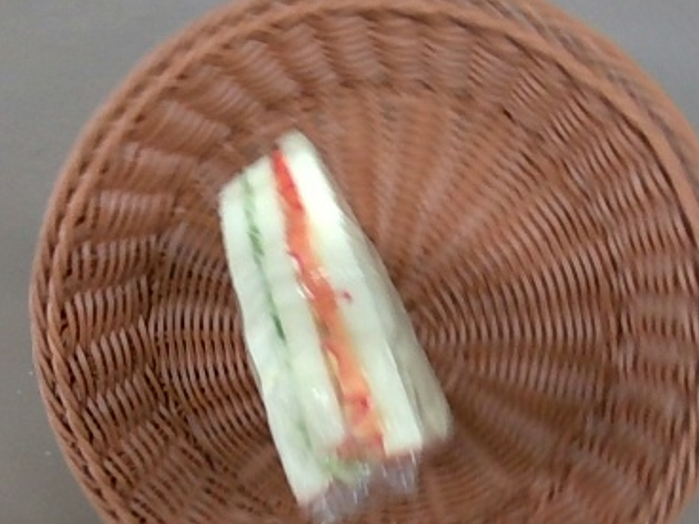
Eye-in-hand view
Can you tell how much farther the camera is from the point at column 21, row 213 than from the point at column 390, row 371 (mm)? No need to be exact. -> 115
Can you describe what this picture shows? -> A slightly blurry view from above shows a wrapped sandwich with white bread and red-orange and green fillings lying in a round reddish-brown woven basket on a grey surface.
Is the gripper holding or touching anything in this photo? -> No gripper can be seen in the photo, so nothing is shown being held or touched by one.
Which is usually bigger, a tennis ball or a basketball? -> A basketball is bigger than a tennis ball.
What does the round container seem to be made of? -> It seems to be made of woven wicker or a wicker-like material.
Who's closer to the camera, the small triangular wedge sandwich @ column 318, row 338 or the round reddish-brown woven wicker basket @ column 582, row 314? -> small triangular wedge sandwich
